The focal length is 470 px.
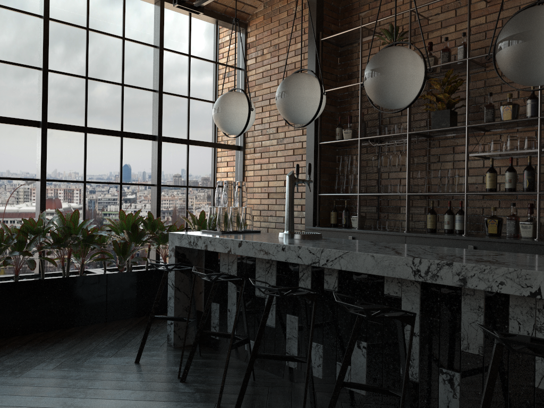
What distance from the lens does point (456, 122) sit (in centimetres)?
426

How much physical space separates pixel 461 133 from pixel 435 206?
0.74 metres

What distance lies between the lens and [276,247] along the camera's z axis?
2806mm

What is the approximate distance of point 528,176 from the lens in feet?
12.3

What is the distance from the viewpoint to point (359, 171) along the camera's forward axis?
4.81 meters

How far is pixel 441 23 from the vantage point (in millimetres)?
4565

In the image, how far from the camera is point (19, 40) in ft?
14.6

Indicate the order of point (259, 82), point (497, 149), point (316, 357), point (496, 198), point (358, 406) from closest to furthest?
point (358, 406) < point (316, 357) < point (497, 149) < point (496, 198) < point (259, 82)

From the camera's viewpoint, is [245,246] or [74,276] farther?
[74,276]

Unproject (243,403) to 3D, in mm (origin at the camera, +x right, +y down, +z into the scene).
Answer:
(-164, 1131, 2670)

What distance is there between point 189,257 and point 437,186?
236 cm

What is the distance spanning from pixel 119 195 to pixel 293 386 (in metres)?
3.06

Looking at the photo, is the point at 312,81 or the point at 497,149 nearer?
the point at 312,81

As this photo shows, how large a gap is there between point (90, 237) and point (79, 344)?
1.02m

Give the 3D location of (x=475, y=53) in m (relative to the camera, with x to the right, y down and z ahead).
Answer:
(1.86, -1.37, 4.31)

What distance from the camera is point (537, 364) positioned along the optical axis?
6.32ft

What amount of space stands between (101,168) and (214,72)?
1.92 metres

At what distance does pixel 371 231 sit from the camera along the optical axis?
4.50 metres

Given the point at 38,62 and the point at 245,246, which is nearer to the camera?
the point at 245,246

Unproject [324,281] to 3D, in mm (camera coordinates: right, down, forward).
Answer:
(311, 463, 2800)

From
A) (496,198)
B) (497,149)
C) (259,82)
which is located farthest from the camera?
(259,82)

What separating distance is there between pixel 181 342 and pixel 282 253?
147 cm

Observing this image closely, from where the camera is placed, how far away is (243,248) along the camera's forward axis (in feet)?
9.98
